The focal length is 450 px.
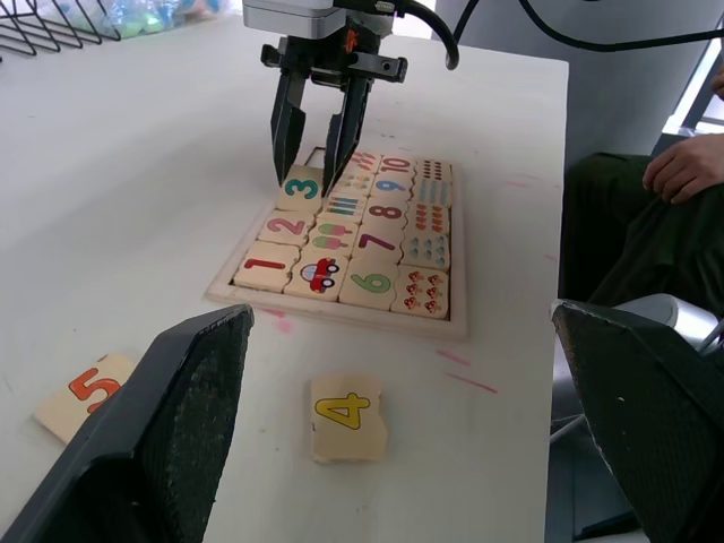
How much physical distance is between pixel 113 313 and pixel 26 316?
0.124ft

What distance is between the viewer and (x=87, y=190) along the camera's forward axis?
0.290 meters

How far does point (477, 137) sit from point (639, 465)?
1.284ft

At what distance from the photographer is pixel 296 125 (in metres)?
0.307

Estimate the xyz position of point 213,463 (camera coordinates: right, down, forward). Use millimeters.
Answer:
(-26, 33, 77)

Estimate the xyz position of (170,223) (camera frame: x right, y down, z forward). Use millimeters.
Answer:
(-116, -29, 268)

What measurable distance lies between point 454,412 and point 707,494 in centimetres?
12.4

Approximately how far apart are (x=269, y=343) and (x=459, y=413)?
8.8 centimetres

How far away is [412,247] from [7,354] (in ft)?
0.654

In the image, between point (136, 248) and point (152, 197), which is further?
point (152, 197)

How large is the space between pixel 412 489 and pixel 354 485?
2.0 cm

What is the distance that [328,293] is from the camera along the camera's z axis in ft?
0.729

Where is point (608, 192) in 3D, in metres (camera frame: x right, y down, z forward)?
(0.457, -0.147, 0.823)

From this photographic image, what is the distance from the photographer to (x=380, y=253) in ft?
0.827

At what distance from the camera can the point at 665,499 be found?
66 millimetres

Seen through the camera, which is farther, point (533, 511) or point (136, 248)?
point (136, 248)

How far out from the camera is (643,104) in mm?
853

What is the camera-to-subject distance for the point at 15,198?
10.82 inches

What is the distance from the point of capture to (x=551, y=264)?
270 mm

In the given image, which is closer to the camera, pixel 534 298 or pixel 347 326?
pixel 347 326

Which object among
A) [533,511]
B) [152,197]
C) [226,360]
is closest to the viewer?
[226,360]

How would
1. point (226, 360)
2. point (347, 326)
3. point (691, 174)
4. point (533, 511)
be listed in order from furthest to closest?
point (691, 174), point (347, 326), point (533, 511), point (226, 360)

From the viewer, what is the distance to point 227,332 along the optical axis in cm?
8.8
